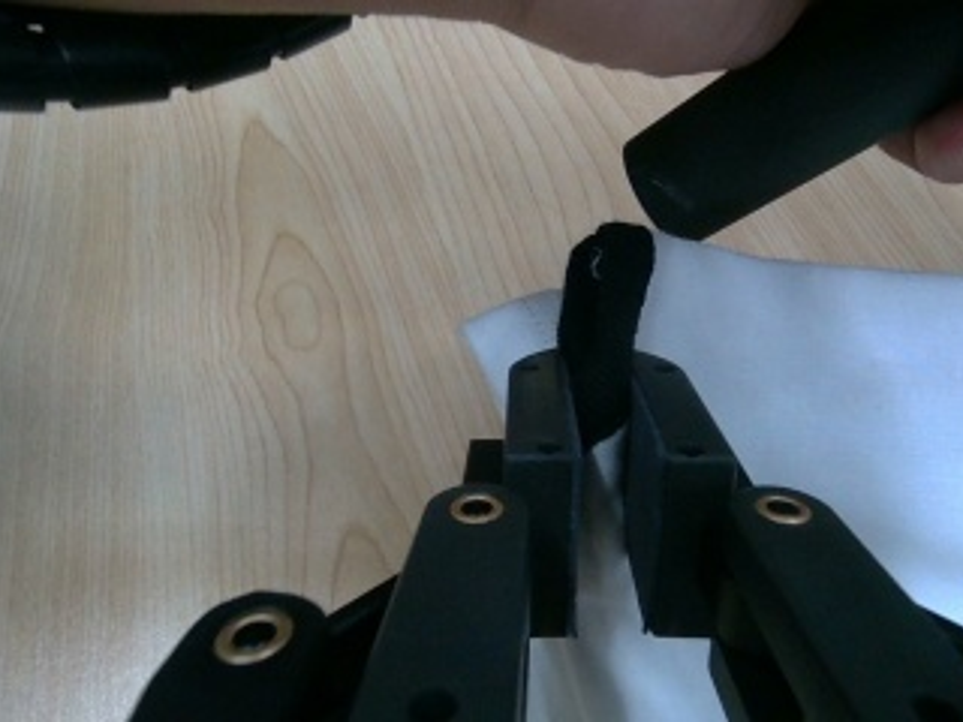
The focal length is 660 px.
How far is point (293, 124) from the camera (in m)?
0.231
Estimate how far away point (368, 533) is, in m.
0.154
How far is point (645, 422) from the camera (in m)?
0.084
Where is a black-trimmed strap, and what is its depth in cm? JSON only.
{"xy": [603, 347], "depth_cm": 10.0}
